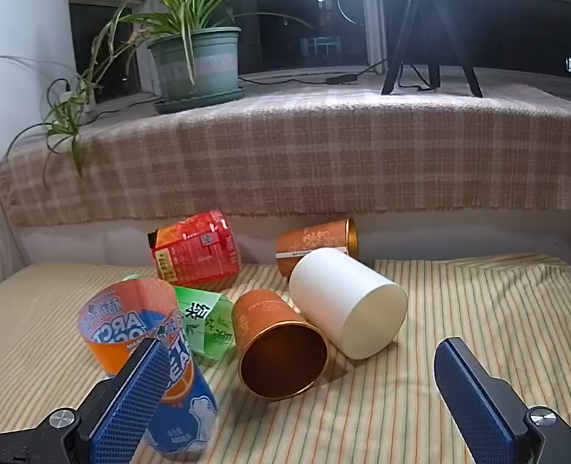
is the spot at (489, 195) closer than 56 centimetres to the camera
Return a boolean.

True

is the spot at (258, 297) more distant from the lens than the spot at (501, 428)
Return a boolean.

True

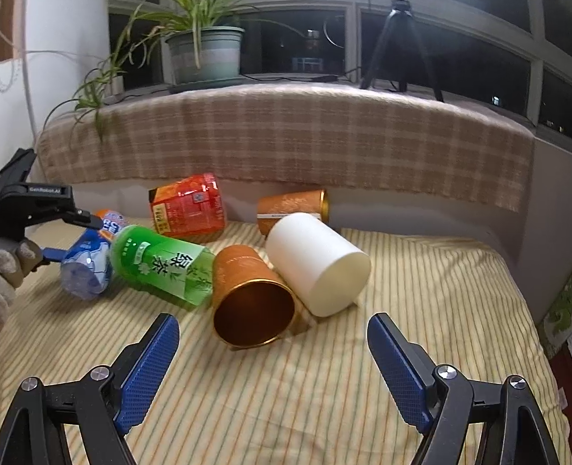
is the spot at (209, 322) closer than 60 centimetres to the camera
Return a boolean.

True

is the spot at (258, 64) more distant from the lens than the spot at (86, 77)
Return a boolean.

True

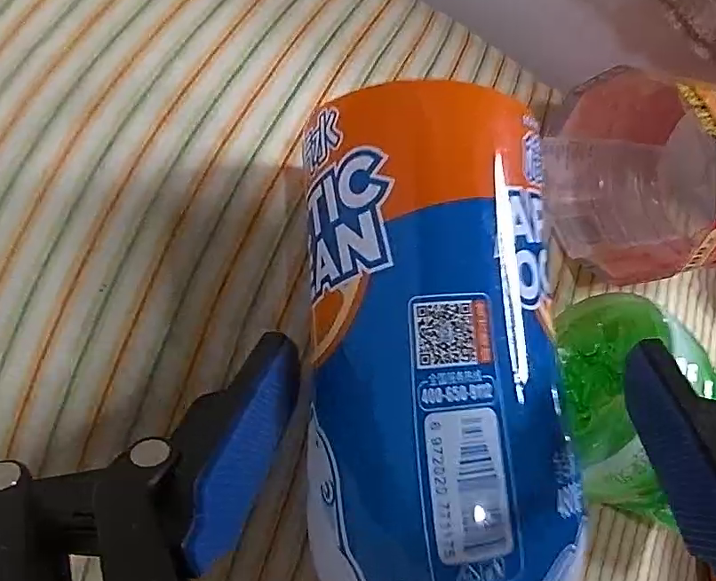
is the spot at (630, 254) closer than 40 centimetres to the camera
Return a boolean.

True

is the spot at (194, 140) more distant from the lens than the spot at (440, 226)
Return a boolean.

True

